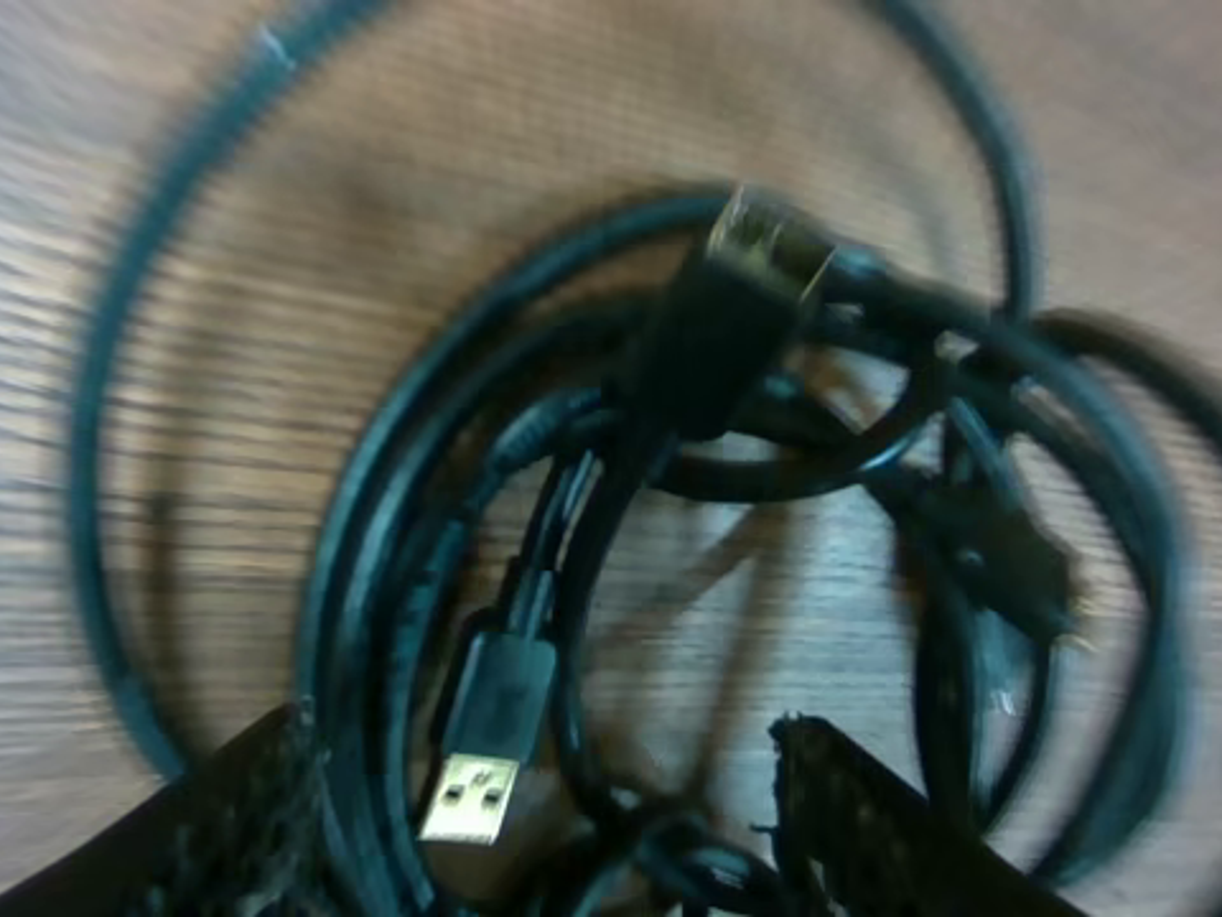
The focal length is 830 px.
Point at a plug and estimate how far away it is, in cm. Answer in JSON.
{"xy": [500, 699], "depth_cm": 11.6}
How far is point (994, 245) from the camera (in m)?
0.160
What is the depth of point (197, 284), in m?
0.107
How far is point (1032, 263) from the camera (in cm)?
16.5
